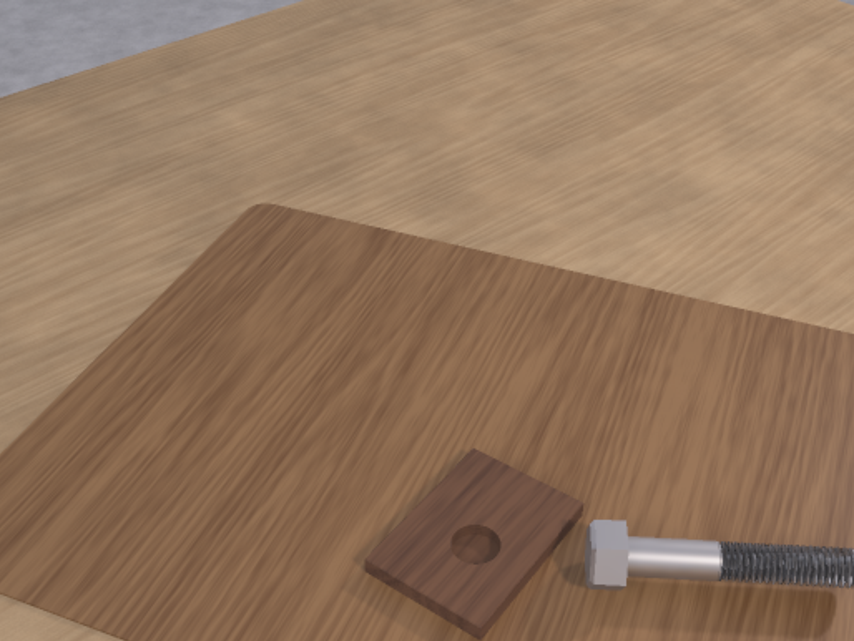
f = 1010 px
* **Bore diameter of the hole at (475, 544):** 2.0 cm
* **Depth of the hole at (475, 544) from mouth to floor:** 0.6 cm
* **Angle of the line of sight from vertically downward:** 52°
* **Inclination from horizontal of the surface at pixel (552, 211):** 0°
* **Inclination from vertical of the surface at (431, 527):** 90°
